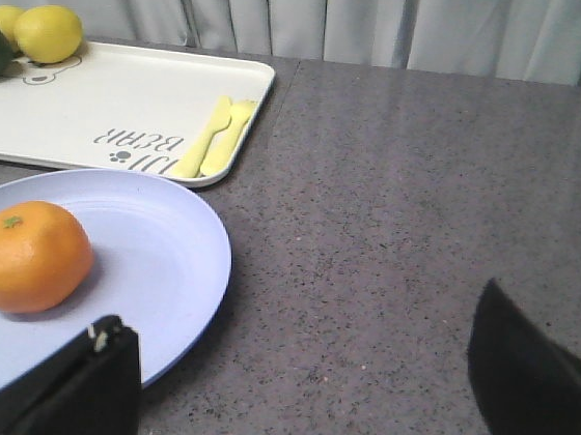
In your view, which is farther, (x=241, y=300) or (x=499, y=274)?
(x=499, y=274)

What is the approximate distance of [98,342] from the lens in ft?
0.32

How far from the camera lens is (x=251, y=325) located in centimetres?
34.5

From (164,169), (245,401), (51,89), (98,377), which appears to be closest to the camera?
(98,377)

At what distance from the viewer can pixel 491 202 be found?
1.508 feet

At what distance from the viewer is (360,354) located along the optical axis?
0.33 meters

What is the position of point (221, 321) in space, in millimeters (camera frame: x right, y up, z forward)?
(-47, -70, 347)

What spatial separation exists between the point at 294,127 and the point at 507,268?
263mm

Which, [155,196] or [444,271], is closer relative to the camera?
[444,271]

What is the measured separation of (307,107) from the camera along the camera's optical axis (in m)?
0.59

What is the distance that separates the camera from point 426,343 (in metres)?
0.34

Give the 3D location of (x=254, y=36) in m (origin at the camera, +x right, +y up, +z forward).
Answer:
(-0.049, 0.246, 0.693)

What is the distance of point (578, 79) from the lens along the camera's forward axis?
656 mm

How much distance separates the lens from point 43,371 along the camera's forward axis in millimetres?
89

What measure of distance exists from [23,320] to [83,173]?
0.431ft

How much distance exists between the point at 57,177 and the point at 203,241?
0.456 ft

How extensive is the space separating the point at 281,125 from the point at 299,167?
81 millimetres

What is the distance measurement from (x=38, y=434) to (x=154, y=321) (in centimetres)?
27.1

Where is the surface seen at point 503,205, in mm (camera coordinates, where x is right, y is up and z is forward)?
(189, 11, 456)

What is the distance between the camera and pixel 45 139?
0.51 metres

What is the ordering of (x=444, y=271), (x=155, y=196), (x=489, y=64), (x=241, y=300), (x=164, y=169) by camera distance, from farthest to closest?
(x=489, y=64) → (x=164, y=169) → (x=155, y=196) → (x=444, y=271) → (x=241, y=300)

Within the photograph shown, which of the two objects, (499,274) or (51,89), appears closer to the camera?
(499,274)

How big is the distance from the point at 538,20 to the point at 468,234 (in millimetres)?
360
